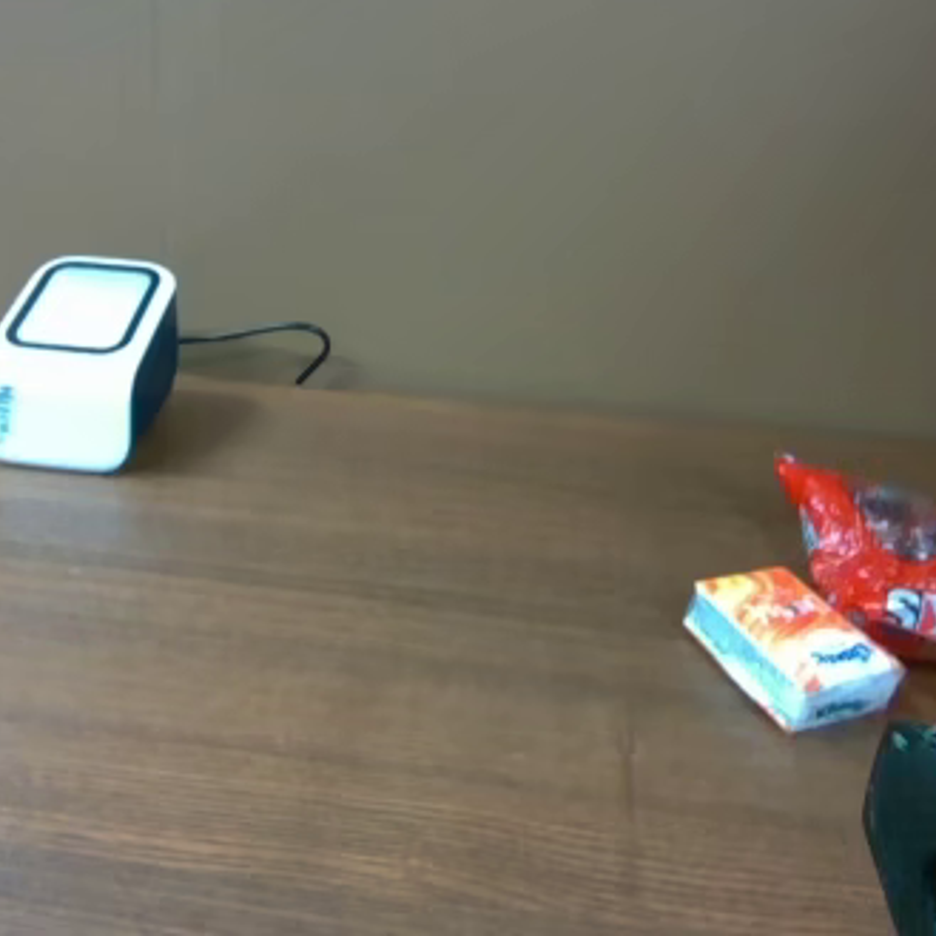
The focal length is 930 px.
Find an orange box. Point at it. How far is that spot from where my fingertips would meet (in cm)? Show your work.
Where the fingertips would meet: at (421, 761), depth ≈ 9.5 cm
Orange box: at (795, 644), depth ≈ 36.5 cm
Forward = object depth - fingertip depth = 36.5 - 9.5 = 27.0 cm
Right of the fingertips ≈ 14.8 cm
Down from the fingertips ≈ 5.3 cm
Straight-line distance = √(forward² + right² + down²) = √(27.0² + 14.8² + 5.3²) = 31.2 cm
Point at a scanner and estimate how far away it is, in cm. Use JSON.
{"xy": [78, 362], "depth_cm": 49.4}
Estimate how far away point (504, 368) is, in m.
0.625
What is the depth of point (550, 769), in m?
0.338
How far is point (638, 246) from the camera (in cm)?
58.4
